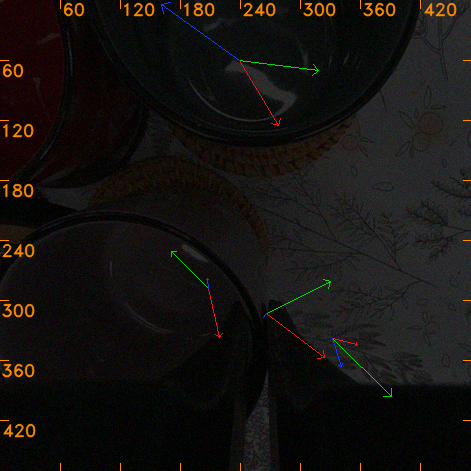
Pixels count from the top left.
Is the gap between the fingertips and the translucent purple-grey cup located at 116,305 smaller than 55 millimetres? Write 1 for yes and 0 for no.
0
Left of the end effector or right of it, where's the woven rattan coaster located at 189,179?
Left
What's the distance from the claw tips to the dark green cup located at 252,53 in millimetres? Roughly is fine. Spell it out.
One hundred twenty-two millimetres
